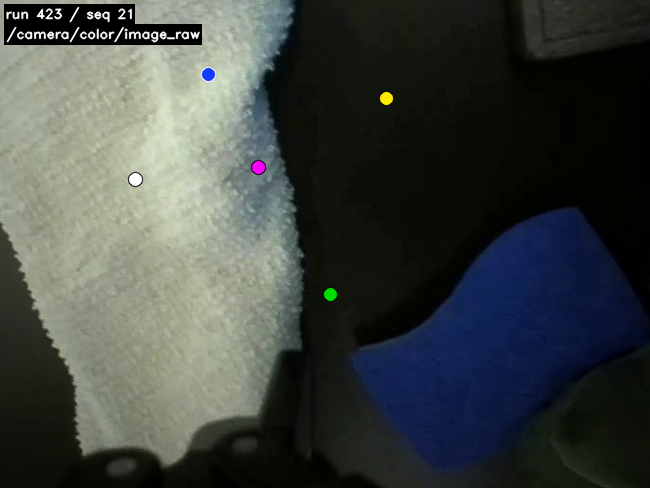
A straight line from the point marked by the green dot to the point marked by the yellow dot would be 84 mm long.
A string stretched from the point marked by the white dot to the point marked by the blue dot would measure 49 mm.
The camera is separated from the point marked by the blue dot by 250 mm.
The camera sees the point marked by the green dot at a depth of 294 mm.
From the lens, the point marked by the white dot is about 268 mm away.
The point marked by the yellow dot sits 268 mm from the camera.
